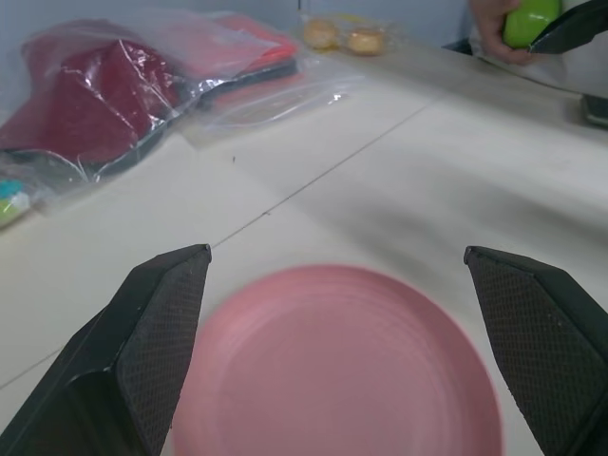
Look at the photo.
**Question:** If you measured straight from the surface at <132, 74> to the surface at <544, 290> with a ruler, what would you get, in mm?
**Answer:** 491 millimetres.

**Question:** Which is further off, the surface at <132, 74> or the surface at <522, 386>?
**Answer:** The surface at <132, 74>.

**Question:** I need to know which is nearer the camera, the surface at <524, 370> or the surface at <294, 158>.
**Answer:** The surface at <524, 370>.

**Question:** What's the camera depth reading for the surface at <544, 290>, in mm?
**Answer:** 72 millimetres.

**Question:** How far is the surface at <294, 158> located from the surface at <524, 370>, in mm?
**Answer:** 396 millimetres.

**Question:** depth of the surface at <116, 80>
In mm, please.
**Answer:** 434 millimetres.

**Question:** What's the depth to the surface at <142, 47>, in mm?
**Answer:** 456 millimetres.

